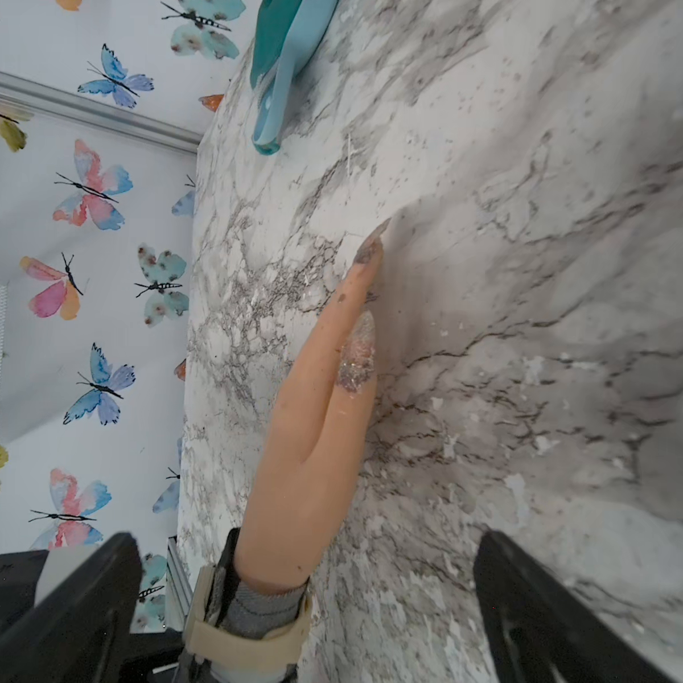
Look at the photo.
Relative to my fingers, the strap is on my left.
Along the tool axis, the strap sits beyond the tool tip by 1.2 inches.
